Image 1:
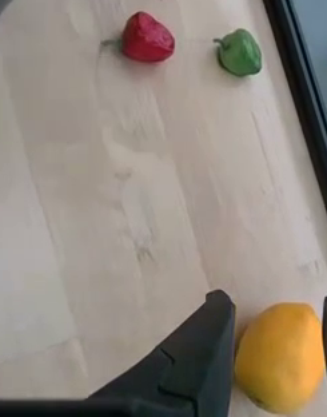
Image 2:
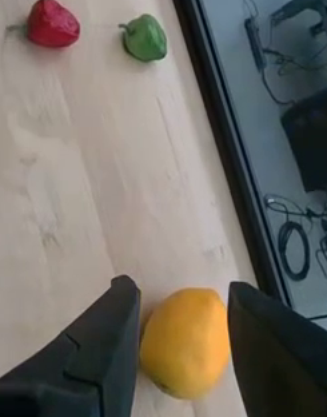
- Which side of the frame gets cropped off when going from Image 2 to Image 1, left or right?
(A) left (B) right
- B
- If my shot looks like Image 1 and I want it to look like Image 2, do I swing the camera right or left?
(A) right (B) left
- A
